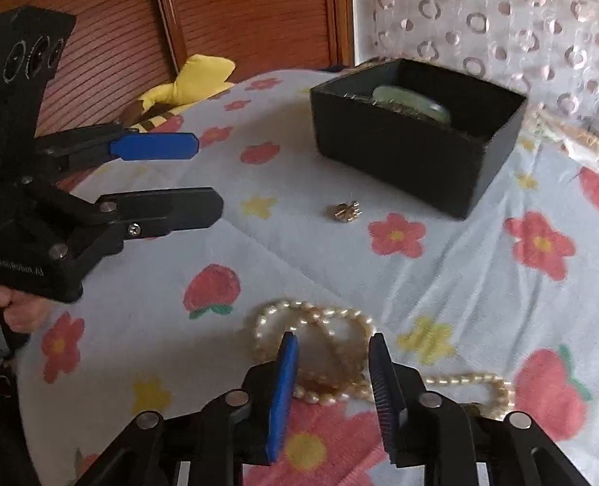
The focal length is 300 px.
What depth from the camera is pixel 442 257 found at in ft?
0.494

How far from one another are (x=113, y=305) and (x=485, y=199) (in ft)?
0.852

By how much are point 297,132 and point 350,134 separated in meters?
0.086

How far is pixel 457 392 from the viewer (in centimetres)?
10.3

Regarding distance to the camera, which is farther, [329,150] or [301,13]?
[301,13]

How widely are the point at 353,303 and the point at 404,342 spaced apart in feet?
0.105

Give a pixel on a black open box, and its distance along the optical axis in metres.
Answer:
(412, 134), 0.154 metres

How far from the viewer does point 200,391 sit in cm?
12.3

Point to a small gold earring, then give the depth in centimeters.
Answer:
(346, 211), 17.8 centimeters

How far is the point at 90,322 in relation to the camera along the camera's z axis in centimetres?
16.0

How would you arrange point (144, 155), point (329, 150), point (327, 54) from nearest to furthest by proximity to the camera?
point (144, 155) < point (329, 150) < point (327, 54)

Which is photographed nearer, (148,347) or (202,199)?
(202,199)

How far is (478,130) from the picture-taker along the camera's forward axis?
212mm

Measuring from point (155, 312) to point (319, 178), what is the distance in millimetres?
141

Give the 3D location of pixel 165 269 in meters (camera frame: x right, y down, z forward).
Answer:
(-0.086, 0.016, 0.177)

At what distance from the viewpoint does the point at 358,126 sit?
7.13 inches

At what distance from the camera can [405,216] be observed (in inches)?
6.87

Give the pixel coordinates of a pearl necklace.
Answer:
[325,324]

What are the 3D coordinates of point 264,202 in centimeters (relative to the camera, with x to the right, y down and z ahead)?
(-2.4, -2.7, 20.3)

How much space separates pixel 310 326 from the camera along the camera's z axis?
0.449 feet
